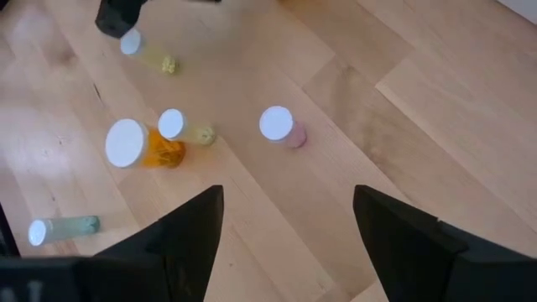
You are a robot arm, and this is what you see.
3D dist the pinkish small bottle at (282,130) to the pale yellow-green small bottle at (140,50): 17.3 cm.
